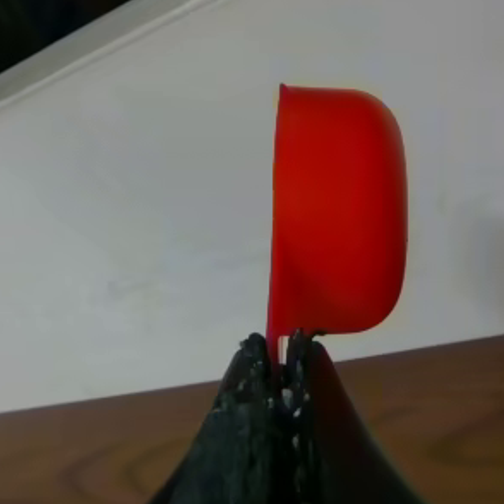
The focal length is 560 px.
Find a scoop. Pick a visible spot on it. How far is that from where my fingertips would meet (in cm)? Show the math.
Where the fingertips would meet: pixel (265, 398), depth ≈ 9.5 cm
Scoop: pixel (338, 162), depth ≈ 10.2 cm
Forward = object depth - fingertip depth = 10.2 - 9.5 = 0.7 cm
Right of the fingertips ≈ 1.3 cm
Down from the fingertips ≈ -4.1 cm
Total distance = sqrt(forward^2 + right^2 + down^2) = sqrt(0.7^2 + 1.3^2 + (-4.1)^2) = 4.4 cm
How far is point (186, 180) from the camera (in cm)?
49.1
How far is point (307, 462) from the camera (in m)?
0.063
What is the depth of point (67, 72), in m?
0.465
